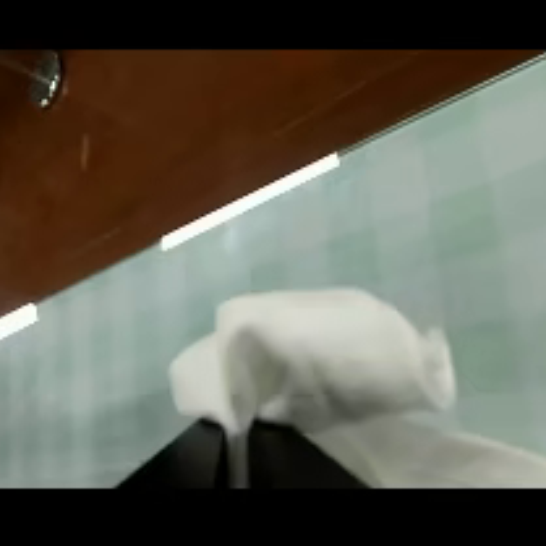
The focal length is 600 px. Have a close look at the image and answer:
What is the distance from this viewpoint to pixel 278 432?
164mm

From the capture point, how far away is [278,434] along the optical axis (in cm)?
16.2

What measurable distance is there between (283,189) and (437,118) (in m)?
0.131

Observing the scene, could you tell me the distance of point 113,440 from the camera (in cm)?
57.5

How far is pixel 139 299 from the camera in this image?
58.6 centimetres

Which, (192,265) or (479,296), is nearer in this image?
(479,296)

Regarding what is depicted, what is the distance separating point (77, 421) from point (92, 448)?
44 mm

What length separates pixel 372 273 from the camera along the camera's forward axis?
40.6 centimetres

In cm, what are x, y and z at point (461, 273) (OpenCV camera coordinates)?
(11.1, 0.0, 36.3)

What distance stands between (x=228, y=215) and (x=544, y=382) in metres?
0.286

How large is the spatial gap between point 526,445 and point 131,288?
399mm

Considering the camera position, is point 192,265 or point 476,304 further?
point 192,265

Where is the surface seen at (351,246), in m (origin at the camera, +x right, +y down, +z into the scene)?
(0.054, -0.018, 0.422)

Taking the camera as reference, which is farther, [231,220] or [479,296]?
[231,220]

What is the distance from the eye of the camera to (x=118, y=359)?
1.945 feet

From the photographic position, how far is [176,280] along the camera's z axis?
21.66 inches

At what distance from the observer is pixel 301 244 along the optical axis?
1.488 ft

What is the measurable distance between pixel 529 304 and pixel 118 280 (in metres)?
0.412

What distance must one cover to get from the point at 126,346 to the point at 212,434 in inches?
17.58

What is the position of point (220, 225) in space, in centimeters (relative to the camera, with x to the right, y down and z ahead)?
(-4.6, -4.1, 52.1)

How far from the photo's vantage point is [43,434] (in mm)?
672
